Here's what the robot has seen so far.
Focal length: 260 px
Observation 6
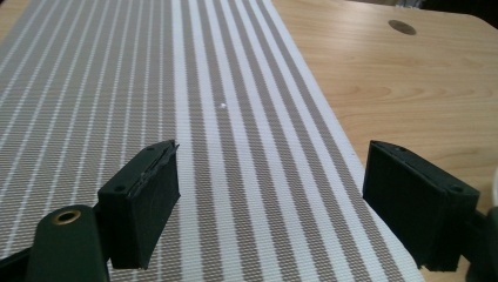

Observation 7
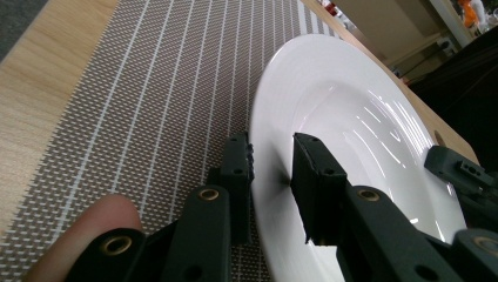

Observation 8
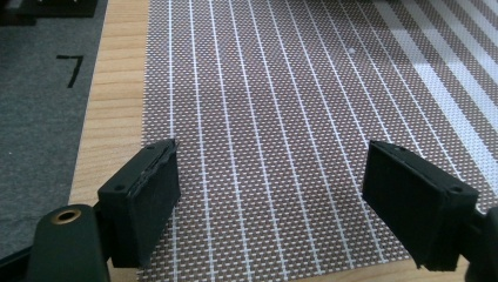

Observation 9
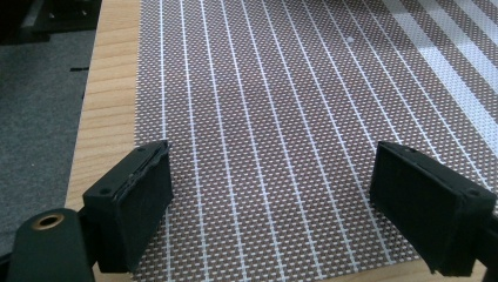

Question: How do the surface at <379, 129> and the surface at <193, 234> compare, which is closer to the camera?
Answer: The surface at <193, 234> is closer to the camera.

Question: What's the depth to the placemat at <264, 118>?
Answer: About 0.118 m from the camera.

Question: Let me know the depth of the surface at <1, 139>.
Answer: It's about 0.848 m away.

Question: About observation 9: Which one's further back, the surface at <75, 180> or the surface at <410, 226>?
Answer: The surface at <75, 180> is farther.

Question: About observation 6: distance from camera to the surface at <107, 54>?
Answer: Roughly 0.245 m.

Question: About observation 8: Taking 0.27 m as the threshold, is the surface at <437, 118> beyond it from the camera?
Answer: no

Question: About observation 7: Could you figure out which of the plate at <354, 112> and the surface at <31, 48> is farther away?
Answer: Probably the plate at <354, 112>.

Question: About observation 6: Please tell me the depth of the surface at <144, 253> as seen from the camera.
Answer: 0.070 m, roughly.

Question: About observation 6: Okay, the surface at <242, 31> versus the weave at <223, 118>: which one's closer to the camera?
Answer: The weave at <223, 118> is closer to the camera.

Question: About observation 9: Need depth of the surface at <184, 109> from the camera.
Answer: Depth: 0.121 m.

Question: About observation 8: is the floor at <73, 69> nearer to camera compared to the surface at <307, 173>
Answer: no

